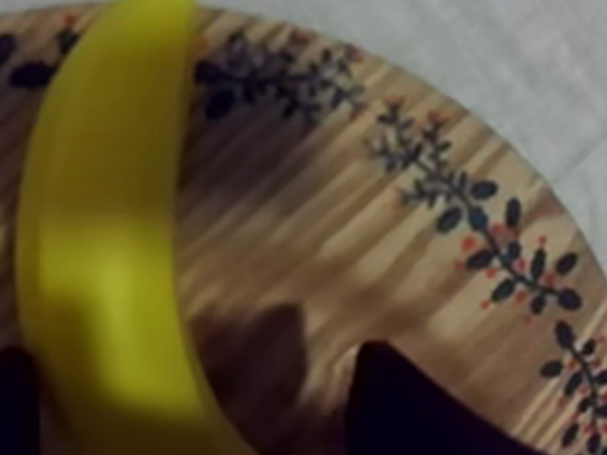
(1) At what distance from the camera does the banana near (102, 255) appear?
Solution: 126 mm
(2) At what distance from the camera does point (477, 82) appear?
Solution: 190 mm
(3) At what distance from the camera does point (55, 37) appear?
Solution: 144 mm
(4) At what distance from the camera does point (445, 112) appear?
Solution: 173 mm
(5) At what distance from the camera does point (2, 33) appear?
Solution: 140 mm
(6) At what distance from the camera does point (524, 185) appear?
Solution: 182 mm
